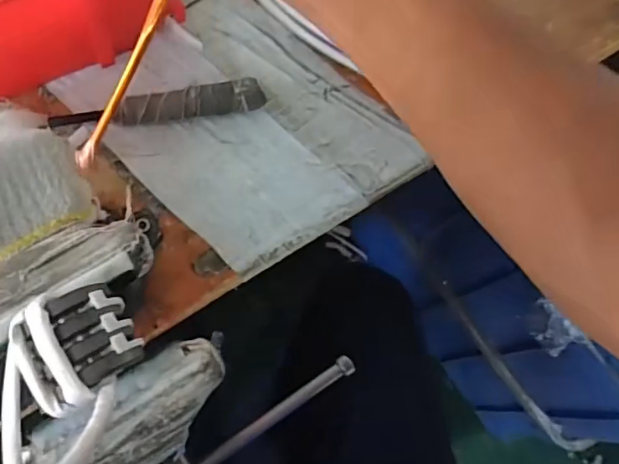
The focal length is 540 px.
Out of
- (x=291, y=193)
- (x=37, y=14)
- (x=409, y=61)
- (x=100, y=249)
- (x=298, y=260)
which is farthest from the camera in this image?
(x=298, y=260)

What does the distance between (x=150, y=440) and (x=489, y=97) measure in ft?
0.731

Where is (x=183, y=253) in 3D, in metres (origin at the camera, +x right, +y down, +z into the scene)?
(-0.103, 0.016, 0.425)

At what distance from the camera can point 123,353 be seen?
249 millimetres

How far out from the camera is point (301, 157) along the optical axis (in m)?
0.467

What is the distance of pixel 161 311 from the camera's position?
0.408 metres

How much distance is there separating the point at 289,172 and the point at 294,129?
0.045m

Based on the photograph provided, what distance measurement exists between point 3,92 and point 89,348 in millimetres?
289

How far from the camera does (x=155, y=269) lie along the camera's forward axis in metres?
0.416

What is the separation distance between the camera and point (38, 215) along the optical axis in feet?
0.976

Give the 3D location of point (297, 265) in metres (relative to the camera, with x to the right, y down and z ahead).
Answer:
(-0.037, 0.076, 1.302)

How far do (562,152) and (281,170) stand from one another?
0.277 meters

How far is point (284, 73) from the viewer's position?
0.494 m

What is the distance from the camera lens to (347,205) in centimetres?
46.2

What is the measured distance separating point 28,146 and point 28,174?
18 millimetres

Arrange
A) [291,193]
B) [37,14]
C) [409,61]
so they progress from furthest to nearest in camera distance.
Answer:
[291,193], [37,14], [409,61]

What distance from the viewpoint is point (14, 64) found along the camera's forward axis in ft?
1.326

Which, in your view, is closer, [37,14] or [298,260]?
[37,14]

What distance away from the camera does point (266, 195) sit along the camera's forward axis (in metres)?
0.451

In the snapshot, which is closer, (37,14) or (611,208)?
(611,208)

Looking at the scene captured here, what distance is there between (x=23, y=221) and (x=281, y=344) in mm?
1012

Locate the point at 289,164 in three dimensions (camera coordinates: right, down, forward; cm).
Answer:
(-2.0, -5.9, 46.2)
